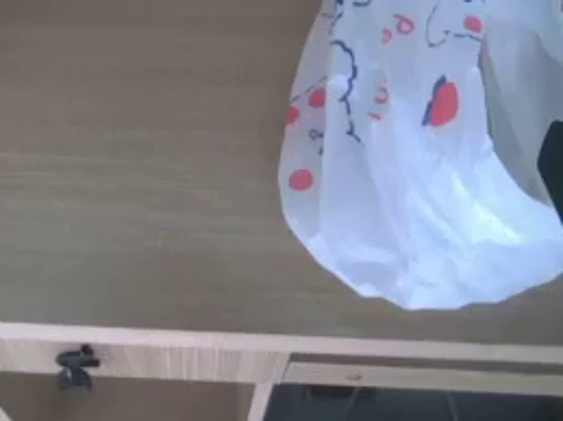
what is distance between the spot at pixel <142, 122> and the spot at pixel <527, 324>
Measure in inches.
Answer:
About 11.2 inches.
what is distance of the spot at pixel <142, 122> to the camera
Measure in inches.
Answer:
About 20.3 inches.
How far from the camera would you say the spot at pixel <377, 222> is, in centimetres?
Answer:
About 43.2 centimetres.
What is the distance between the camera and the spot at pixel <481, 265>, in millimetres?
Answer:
About 413 millimetres.
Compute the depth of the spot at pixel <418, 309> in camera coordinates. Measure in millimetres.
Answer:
About 431 millimetres.
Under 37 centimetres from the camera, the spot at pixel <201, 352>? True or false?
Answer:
False.
